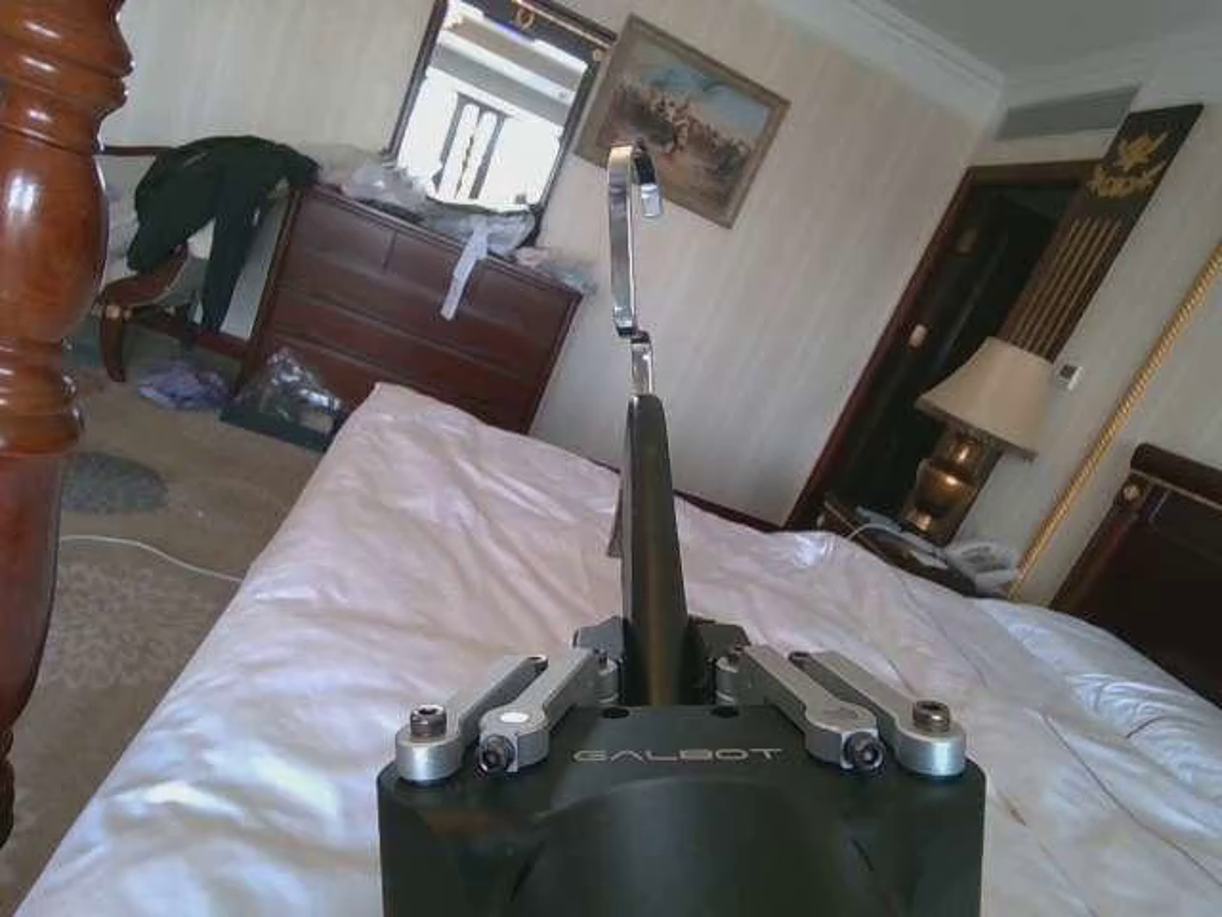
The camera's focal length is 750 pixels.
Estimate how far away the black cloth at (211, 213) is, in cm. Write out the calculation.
Real size ≈ 41.2 cm
Endpoints: (148, 172), (253, 240)
Size in the image = √((253 - 148)² + (240 - 172)²) = 125 px
Depth = focal length × real size / size in the image = 750 × 41.2 / 125 = 247.2 cm
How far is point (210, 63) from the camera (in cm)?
304.7
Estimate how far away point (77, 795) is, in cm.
118.9
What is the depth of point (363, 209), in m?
2.868
